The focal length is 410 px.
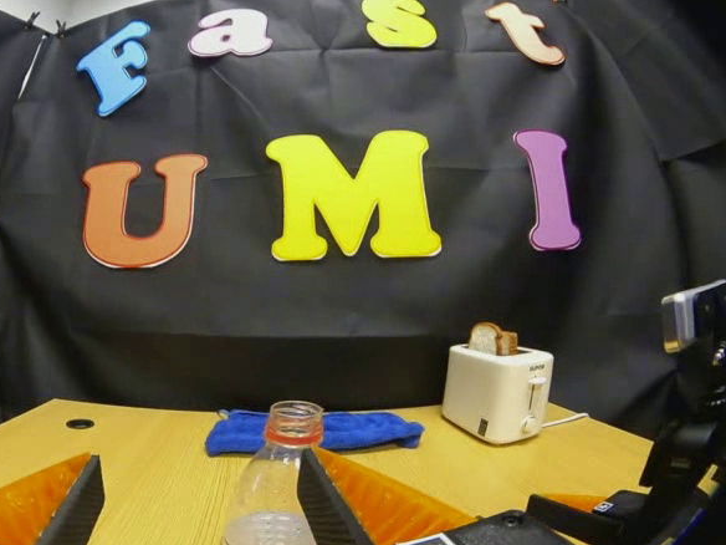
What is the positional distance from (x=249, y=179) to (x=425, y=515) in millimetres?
716

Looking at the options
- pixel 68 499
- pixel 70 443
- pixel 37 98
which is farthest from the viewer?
pixel 37 98

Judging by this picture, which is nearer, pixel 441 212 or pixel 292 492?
pixel 292 492

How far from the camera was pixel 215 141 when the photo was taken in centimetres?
72.9

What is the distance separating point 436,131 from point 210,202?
0.498 metres

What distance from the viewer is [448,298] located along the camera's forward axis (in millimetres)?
744

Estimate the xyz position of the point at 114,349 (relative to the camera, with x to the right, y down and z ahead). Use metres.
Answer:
(-0.459, 0.166, 0.627)

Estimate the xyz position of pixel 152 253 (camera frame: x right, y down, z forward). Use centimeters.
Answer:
(-39.0, -4.6, 66.6)

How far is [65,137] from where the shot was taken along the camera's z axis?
0.690 metres

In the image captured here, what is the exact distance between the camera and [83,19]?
78.8cm

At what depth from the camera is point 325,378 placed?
27.08 inches

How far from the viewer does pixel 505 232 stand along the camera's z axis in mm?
782

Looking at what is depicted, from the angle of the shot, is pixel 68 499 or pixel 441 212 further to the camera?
pixel 441 212

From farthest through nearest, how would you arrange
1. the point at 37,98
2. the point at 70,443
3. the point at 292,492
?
1. the point at 37,98
2. the point at 70,443
3. the point at 292,492

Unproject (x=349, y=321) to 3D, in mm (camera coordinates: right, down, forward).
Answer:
(-21, 97, 700)

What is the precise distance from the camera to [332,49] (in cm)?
80.2

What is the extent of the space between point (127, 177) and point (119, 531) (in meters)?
0.733

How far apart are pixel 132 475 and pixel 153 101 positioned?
85.9 centimetres

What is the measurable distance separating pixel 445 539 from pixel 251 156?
76.2 cm

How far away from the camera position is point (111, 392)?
621 millimetres

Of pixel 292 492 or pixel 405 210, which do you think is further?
pixel 405 210

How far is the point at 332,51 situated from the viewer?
801mm

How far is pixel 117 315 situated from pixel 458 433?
0.663 meters
